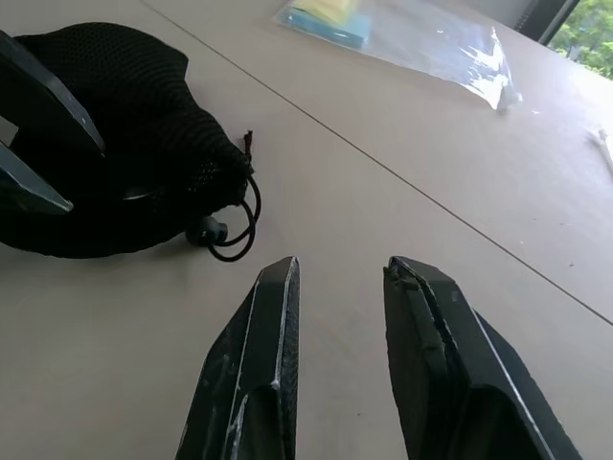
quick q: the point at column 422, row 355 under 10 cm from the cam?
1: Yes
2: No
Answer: 1
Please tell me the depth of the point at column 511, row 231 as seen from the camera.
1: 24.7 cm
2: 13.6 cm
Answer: 1
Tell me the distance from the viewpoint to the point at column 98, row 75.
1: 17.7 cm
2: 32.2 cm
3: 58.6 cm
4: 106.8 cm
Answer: 1
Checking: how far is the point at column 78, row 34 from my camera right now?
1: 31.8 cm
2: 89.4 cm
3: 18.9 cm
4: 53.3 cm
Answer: 3
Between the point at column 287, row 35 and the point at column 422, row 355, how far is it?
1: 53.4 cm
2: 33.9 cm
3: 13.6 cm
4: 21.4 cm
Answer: 2
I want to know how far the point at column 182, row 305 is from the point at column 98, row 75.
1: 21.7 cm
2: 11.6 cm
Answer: 2
